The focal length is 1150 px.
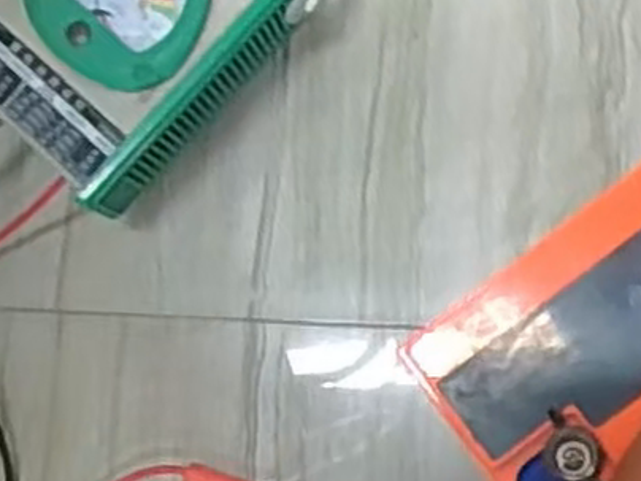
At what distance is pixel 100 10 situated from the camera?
21.19 inches

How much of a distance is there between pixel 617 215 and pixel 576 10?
0.222 meters

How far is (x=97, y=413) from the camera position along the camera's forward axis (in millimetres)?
584

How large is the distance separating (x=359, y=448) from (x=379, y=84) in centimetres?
18.0

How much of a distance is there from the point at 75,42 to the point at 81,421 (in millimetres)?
187

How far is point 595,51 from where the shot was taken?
0.563m

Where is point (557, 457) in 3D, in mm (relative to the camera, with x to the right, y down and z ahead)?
(75, 68, 359)

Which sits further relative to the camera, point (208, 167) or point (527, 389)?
point (208, 167)

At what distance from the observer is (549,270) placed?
374mm

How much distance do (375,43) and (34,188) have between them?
19.1 centimetres

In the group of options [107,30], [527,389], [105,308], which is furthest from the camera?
[105,308]

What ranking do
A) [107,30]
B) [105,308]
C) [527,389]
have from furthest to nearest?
[105,308] > [107,30] > [527,389]

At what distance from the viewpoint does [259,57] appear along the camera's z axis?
588 mm

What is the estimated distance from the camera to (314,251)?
0.577 m

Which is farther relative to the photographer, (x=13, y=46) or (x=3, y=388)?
(x=3, y=388)

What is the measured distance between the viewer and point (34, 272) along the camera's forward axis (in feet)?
1.972

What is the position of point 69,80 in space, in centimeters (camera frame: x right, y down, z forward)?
(-11.3, -7.3, 53.4)

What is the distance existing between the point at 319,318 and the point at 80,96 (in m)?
0.154

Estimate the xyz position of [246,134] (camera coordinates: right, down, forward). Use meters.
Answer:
(-0.037, -0.054, 0.588)

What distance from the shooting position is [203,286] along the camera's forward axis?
58.3 cm

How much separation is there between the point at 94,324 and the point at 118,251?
3.9cm

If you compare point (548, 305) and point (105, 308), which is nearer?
point (548, 305)

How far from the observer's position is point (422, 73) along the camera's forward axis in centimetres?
57.6
